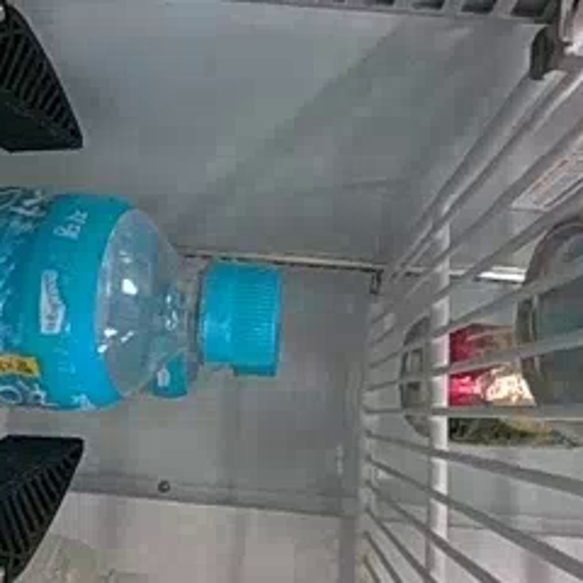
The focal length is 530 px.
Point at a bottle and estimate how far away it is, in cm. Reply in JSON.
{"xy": [15, 300], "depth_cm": 13.0}
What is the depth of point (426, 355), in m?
0.257
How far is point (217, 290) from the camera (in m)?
0.150
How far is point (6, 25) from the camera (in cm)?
14.0
